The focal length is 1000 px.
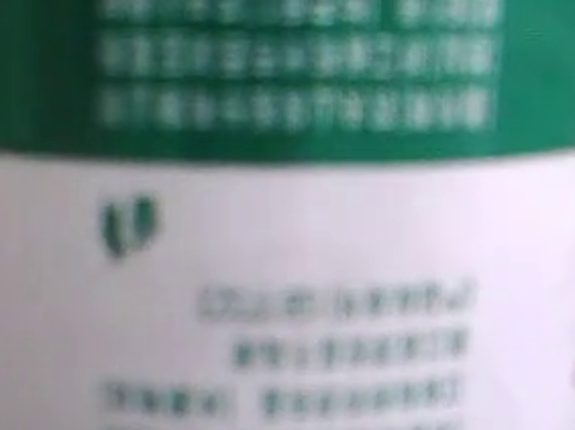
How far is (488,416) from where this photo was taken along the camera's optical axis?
0.066 metres

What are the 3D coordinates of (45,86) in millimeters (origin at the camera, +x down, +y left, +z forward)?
(-7, 14, 56)

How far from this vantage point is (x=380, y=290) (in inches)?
2.35

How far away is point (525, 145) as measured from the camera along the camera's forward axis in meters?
0.063

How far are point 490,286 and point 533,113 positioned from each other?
1.1cm

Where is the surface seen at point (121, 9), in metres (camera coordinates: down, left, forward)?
(-0.011, 0.009, 0.055)

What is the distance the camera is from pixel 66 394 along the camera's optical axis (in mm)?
59

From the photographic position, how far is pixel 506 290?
0.064 m

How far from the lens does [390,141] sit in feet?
0.191

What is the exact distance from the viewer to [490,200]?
0.062 metres

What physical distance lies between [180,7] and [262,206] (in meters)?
0.012

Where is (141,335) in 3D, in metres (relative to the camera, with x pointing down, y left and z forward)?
(0.007, 0.008, 0.058)

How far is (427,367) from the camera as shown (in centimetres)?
6.2

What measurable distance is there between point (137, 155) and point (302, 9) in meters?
0.012

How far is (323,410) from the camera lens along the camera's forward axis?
0.060m

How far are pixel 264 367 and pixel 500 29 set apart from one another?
0.024 metres

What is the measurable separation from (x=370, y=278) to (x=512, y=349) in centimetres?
1.3
